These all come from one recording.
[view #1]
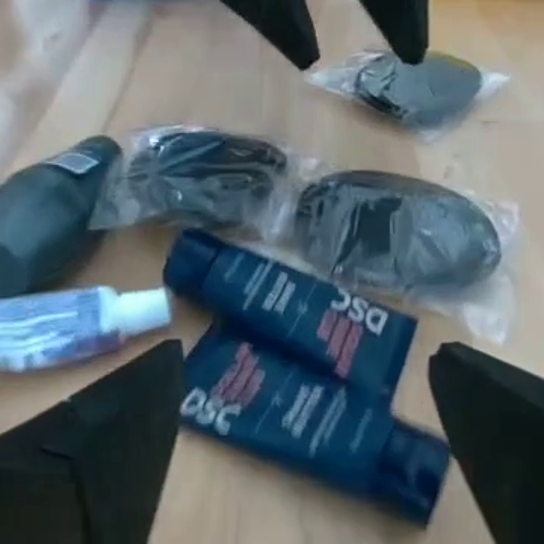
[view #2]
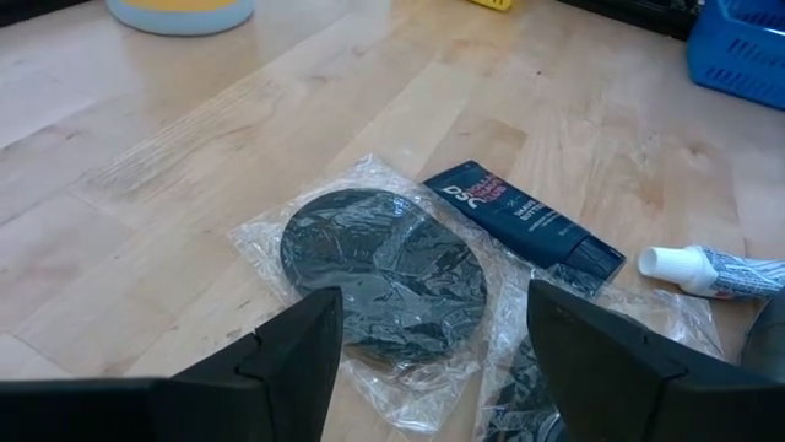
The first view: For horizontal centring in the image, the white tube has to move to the right.
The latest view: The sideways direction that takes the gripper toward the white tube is right.
